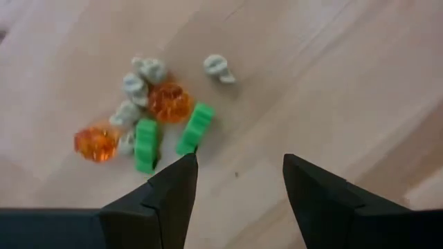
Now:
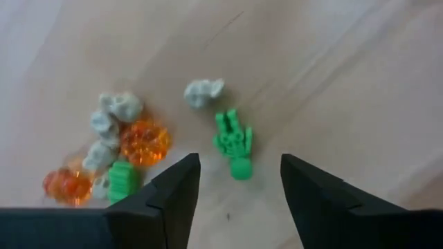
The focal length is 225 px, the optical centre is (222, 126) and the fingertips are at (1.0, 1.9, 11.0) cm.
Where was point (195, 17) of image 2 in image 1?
out of view
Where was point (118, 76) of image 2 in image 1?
[149, 43]
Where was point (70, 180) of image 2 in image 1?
[99, 136]
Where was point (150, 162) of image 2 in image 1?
[174, 119]
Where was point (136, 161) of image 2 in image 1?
[163, 117]
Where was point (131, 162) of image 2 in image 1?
[157, 119]
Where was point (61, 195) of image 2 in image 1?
[89, 150]
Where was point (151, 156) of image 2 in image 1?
[175, 114]
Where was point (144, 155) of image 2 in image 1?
[169, 112]
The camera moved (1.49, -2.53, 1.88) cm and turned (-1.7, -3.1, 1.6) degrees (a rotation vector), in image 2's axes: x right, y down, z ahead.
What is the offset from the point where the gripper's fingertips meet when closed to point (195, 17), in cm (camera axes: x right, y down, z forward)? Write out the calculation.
Same point in image 1: out of view, so can't triangulate
Depth ≈ 10.0 cm
Right of the camera = (x − centre x) × depth / focal length = (195 − 222) × 10.0 / 225 = -1.2 cm
Down from the camera = (y − centre y) × depth / focal length = (17 − 126) × 10.0 / 225 = -4.8 cm
Offset = (right, down, depth) − fingertips = (-1.2, -4.8, 10.0) − (1.0, 1.9, 11.0) = (-2.2, -6.7, -1.0) cm
Between the fingers? no
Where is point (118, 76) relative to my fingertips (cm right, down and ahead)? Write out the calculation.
Same point in image 1: (149, 43)
Lens distortion: small
Without the rotation = (149, 43) rotated by (1.7, 3.1, -1.6) degrees = (159, 39)
Shift in x = 159 − 118 = 41 px
Pixels from centre = 159 − 222 = -63 px
Depth = (focal length × move right − pixels from centre × move ahead) / shift = (225 × 1.49 − (-63) × 1.88) / 41 = (335.25 − (-118.44)) / 41 = 453.69 / 41 = 11.1 cm
Right of the camera = (x − centre x) × depth / focal length = (118 − 222) × 11.1 / 225 = -5.1 cm
Down from the camera = (y − centre y) × depth / focal length = (76 − 126) × 11.1 / 225 = -2.5 cm
Offset = (right, down, depth) − fingertips = (-5.1, -2.5, 11.1) − (1.0, 1.9, 11.0) = (-6.1, -4.4, 0.1) cm
Between the fingers? no
